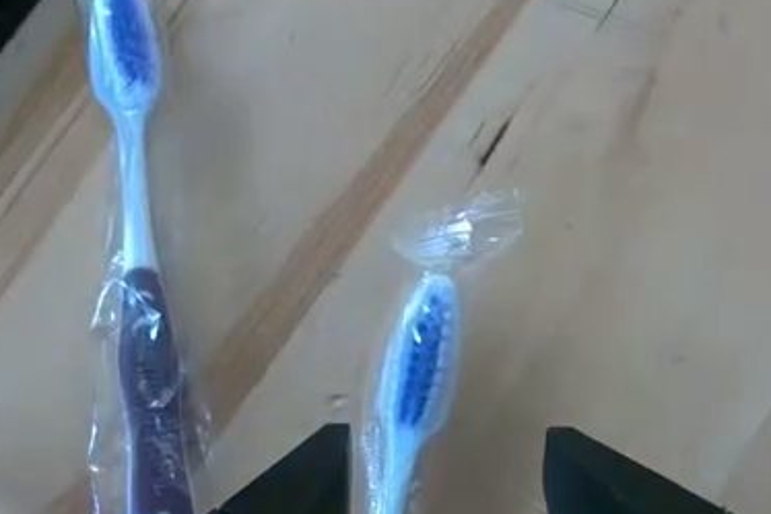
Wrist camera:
(1) Q: lateral offset of the toothbrush near x=415, y=384 from the end effector's fingertips. Measure in millimeters.
Solution: 5mm to the left.
(2) Looking at the wrist camera feed, what's the up/down separation between the toothbrush near x=415, y=384 and the gripper's pointing line in millimeters?
Solution: 9mm up.
(3) Would the gripper still be short of the toothbrush near x=415, y=384 after advancing 30mm in the direction it points?
Solution: No.
